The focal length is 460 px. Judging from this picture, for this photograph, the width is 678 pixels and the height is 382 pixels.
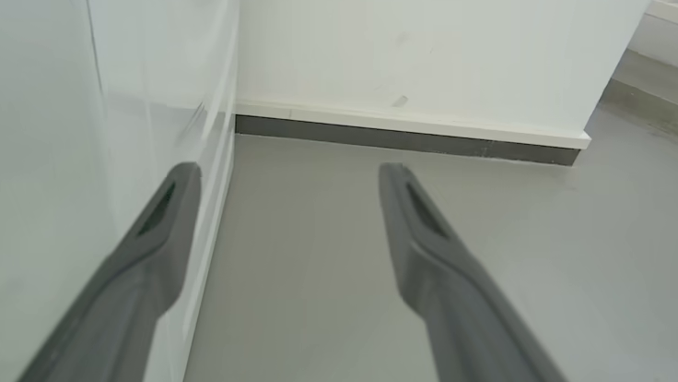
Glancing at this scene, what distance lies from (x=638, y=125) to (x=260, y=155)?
37.58 inches

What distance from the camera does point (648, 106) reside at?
50.30 inches

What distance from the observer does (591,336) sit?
676mm

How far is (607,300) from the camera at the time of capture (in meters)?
0.735

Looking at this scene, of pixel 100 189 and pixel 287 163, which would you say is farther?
pixel 287 163

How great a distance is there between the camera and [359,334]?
0.612m

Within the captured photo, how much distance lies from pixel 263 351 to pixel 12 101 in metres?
0.460

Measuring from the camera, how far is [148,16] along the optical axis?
0.232m

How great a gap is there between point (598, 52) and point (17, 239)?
3.002 ft

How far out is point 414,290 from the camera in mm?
93

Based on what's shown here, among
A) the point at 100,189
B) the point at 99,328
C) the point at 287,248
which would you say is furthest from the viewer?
the point at 287,248

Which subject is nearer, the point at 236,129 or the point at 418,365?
the point at 418,365

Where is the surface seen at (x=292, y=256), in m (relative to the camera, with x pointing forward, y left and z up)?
(0.692, 0.071, -0.098)

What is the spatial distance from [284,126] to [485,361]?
853 mm

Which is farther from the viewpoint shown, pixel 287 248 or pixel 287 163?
pixel 287 163

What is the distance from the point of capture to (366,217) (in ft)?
2.565

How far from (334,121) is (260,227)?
27.8cm

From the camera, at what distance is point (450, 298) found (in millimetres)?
82

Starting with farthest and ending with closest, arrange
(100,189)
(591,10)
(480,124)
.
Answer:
(480,124)
(591,10)
(100,189)

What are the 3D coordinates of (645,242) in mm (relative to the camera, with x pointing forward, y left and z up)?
(861, -531, -87)

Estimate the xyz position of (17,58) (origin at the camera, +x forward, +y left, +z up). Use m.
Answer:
(0.164, 0.128, 0.052)

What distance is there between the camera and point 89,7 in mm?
158
